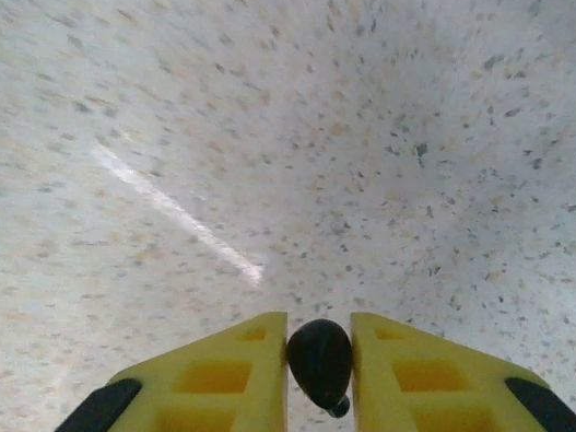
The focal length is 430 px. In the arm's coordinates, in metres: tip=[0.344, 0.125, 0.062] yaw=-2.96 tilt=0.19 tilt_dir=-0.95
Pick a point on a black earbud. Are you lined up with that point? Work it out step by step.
Black earbud: at (319, 361)
Spot straight below the gripper: (319, 332)
Gap right in the image ~ 0.001 m
Gap up in the image ~ 0.000 m
Image right, in the arm's axes = (cos(yaw), sin(yaw)) = (cos(-2.96), sin(-2.96)) = (-0.984, -0.181)
Image up, in the arm's axes = (-sin(yaw), cos(yaw)) = (0.181, -0.984)
Move = gap right * image right + gap up * image up = 0.001 * (-0.984, -0.181) + 0.000 * (0.181, -0.984) = (-0.001, 0.000) m
Goal = tip + move = (0.344, 0.125) + (-0.001, 0.000) = (0.343, 0.125) m
Distance to move = sqrt((-0.001)**2 + 0.000**2) = 0.001 m
Lined up (within 0.02 m)? 0.001 < 0.02, so yes
